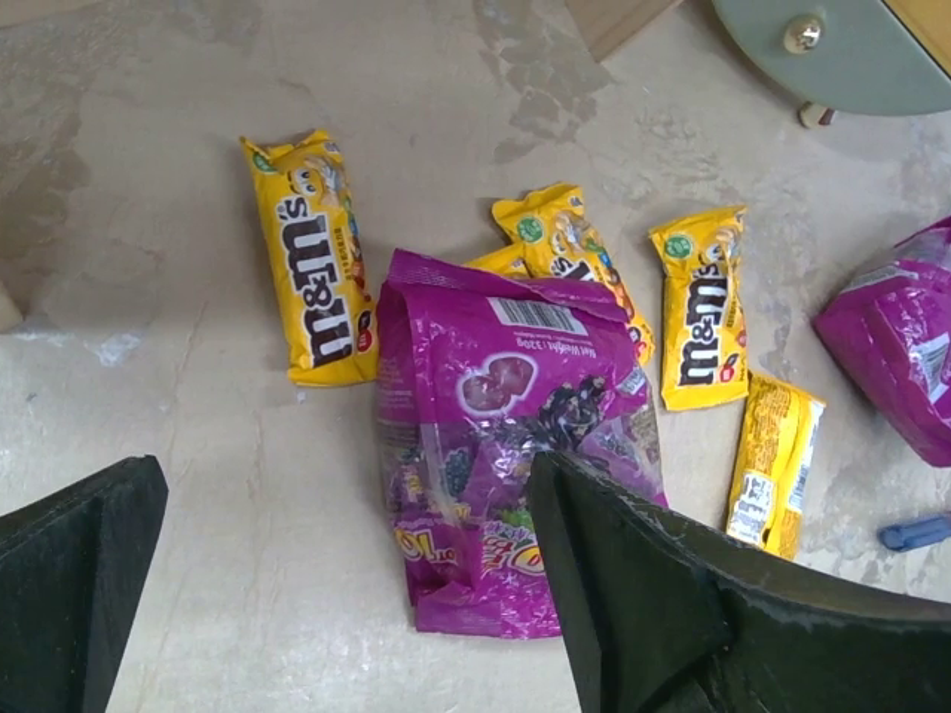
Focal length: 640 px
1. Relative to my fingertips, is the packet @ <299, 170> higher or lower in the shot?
higher
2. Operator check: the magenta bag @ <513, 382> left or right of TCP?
right
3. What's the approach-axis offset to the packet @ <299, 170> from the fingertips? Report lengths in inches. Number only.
7.2
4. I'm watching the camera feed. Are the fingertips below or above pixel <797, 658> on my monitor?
above
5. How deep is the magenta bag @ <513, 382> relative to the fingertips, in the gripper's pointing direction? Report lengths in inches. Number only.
3.7
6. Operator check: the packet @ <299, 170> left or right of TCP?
left
